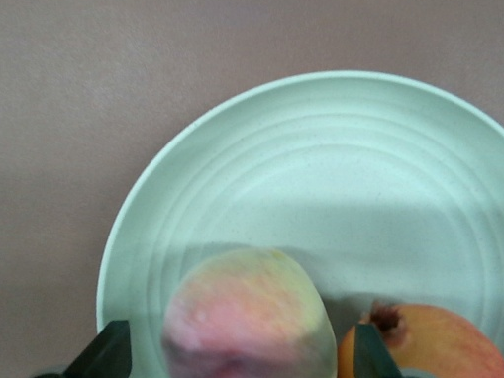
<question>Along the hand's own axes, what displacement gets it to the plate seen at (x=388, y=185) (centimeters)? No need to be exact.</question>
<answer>right by 7 centimeters, up by 6 centimeters, forward by 4 centimeters</answer>
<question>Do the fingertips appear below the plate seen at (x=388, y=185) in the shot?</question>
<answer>yes</answer>
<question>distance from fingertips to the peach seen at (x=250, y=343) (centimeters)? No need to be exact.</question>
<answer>3 centimeters</answer>
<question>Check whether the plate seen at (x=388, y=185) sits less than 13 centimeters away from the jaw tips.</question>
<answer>yes</answer>
